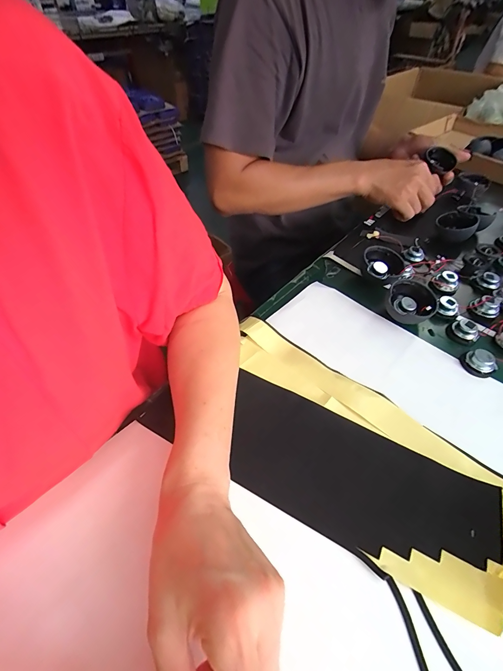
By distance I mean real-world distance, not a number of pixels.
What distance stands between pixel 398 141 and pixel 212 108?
43.8 centimetres

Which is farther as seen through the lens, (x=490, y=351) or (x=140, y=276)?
(x=490, y=351)

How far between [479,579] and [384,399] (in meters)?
0.156

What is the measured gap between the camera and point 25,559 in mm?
244

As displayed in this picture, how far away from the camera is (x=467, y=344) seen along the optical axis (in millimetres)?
403

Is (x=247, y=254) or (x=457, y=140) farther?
(x=457, y=140)

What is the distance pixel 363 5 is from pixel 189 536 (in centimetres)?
78.8

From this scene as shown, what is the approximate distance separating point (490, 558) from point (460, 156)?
2.361 ft

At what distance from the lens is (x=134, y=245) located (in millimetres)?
239

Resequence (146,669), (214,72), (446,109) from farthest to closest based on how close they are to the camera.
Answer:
1. (446,109)
2. (214,72)
3. (146,669)

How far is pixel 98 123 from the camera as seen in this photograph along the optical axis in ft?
0.611

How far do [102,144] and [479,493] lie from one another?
1.296 feet

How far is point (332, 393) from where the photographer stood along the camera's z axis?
0.344m

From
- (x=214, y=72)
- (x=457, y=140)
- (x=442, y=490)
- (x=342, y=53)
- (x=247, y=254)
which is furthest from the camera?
(x=457, y=140)

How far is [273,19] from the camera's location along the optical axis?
45.5 centimetres

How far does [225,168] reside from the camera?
543mm

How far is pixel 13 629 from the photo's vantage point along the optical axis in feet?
0.707

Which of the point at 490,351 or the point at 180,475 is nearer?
the point at 180,475

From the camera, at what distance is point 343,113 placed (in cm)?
62.0

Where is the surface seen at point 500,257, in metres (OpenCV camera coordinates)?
(0.407, -0.128, 0.524)

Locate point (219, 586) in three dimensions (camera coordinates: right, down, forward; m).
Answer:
(-0.017, 0.131, 0.167)

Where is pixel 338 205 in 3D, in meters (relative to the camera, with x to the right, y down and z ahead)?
(0.200, -0.299, 0.739)
